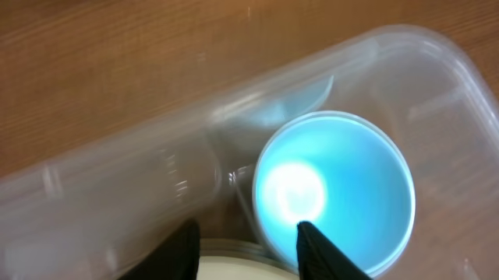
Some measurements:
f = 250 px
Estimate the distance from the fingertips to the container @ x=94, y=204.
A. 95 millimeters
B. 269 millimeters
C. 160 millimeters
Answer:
C
